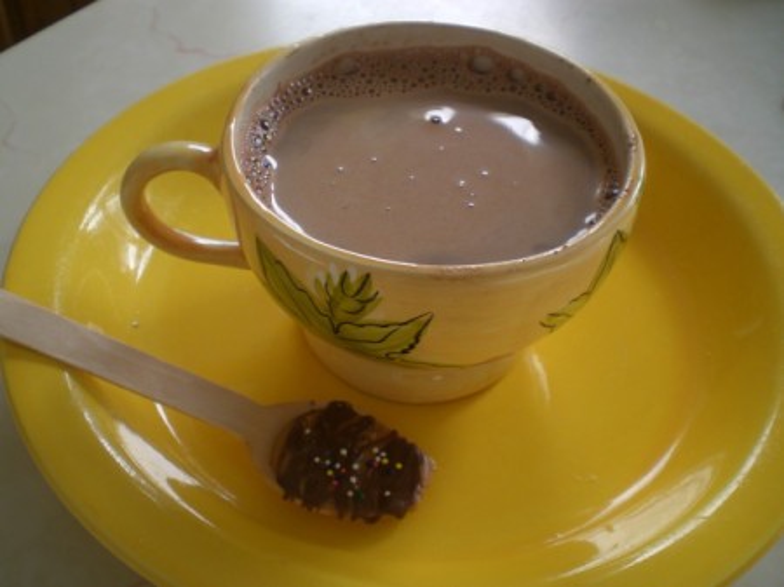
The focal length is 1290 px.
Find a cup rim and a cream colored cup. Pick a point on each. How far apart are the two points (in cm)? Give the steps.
Cup rim: pixel (445, 269), depth ≈ 25.4 cm
Cream colored cup: pixel (384, 295), depth ≈ 25.8 cm
Offset across the image ≈ 1.3 cm
Depth offset = 25.8 − 25.4 = 0.4 cm
Distance = √(offset across the image² + depth offset²) = √(1.3² + 0.4²) = 1.4 cm
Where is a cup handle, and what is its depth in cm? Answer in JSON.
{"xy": [154, 223], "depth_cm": 29.8}
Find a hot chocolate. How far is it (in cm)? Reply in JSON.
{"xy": [431, 155], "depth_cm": 30.8}
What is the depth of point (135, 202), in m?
0.29
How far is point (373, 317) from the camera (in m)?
0.27
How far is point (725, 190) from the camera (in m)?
0.33
